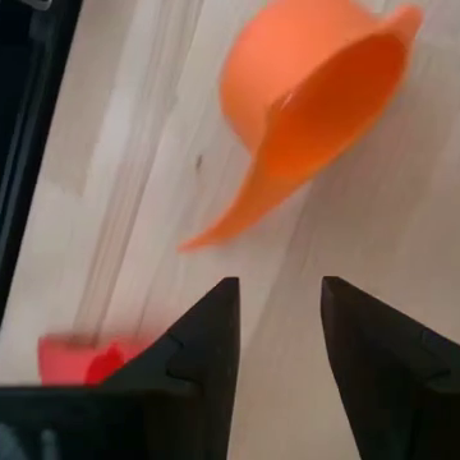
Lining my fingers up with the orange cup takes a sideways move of 1.1 cm to the right.
